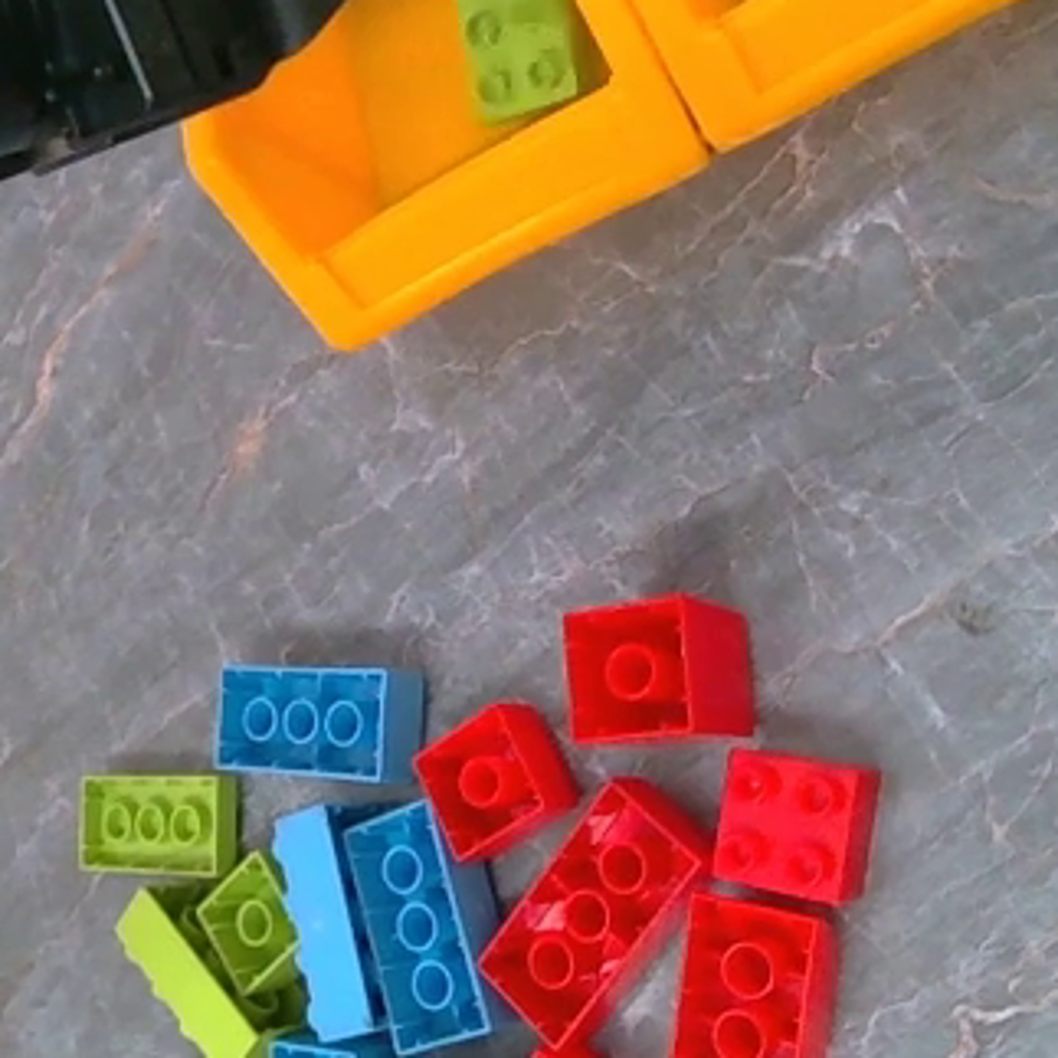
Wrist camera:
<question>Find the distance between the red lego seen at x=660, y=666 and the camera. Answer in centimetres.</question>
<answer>29.7 centimetres.</answer>
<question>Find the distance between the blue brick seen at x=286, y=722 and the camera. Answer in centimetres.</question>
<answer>37.8 centimetres.</answer>
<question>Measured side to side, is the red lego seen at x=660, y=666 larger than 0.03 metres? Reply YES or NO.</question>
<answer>YES.</answer>
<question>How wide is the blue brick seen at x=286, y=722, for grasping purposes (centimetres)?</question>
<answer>3.1 centimetres.</answer>
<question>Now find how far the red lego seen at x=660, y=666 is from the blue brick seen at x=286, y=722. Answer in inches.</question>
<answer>5.1 inches.</answer>
